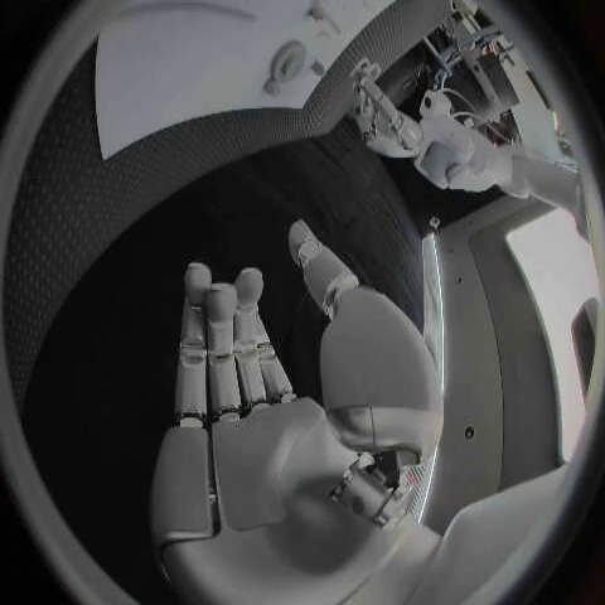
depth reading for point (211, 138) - 187 mm.
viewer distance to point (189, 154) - 177 mm.
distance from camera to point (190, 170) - 206 mm.
